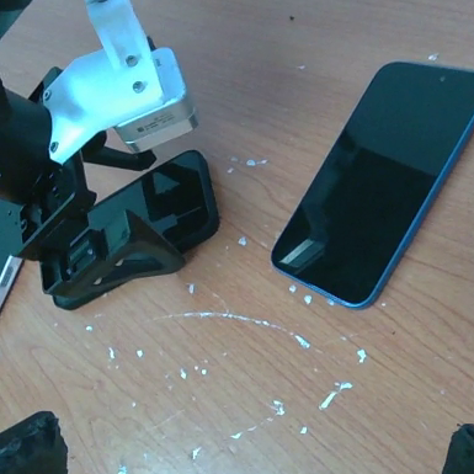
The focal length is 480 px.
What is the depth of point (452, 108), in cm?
26.3
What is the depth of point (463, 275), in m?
0.24
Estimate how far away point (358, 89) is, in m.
0.31
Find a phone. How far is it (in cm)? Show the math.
Location: (353, 225)
Edge pixels: (315, 290), (445, 68)
Size in the image = √((445 − 315)² + (290 − 68)²) = 257 px
Real size ≈ 14.7 cm
Depth = focal length × real size / size in the image = 480 × 14.7 / 257 = 27.5 cm
